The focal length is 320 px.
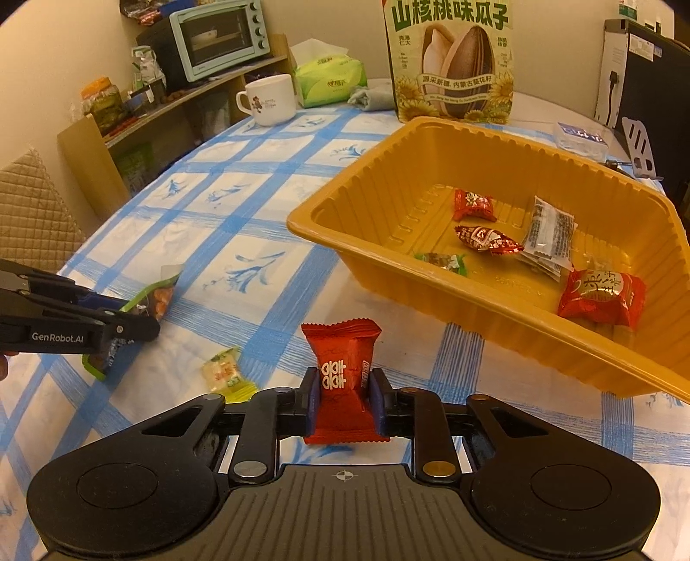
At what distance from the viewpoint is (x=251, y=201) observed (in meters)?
0.34

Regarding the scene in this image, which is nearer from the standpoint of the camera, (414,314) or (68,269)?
(414,314)

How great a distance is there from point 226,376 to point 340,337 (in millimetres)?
89

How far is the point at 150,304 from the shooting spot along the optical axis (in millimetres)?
215

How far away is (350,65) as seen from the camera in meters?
0.51

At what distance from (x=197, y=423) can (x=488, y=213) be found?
270mm

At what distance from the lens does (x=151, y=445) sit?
5.7 cm

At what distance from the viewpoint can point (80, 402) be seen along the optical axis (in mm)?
193

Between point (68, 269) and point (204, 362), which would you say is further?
point (68, 269)

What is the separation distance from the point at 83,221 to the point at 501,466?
1375 mm

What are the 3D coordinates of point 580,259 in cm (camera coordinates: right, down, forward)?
(20.4, -3.4, 22.4)

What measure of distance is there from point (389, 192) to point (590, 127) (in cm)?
54.6

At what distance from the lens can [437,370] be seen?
0.18 m

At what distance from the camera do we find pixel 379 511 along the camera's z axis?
46mm

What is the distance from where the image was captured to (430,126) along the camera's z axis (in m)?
0.28

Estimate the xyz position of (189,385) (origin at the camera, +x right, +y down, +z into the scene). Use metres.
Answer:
(-0.106, 0.059, 0.197)

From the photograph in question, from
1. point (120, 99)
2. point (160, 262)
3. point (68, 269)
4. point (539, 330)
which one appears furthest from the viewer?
point (120, 99)

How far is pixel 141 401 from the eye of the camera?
19.1 centimetres

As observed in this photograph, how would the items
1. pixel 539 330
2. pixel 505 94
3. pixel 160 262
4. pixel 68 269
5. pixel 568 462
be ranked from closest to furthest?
pixel 568 462 → pixel 539 330 → pixel 160 262 → pixel 68 269 → pixel 505 94

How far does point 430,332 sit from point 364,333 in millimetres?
75

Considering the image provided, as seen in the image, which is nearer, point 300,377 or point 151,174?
point 300,377

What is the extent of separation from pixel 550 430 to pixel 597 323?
176 millimetres

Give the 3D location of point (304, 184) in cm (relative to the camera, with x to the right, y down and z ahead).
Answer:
(-4.5, -12.8, 34.4)
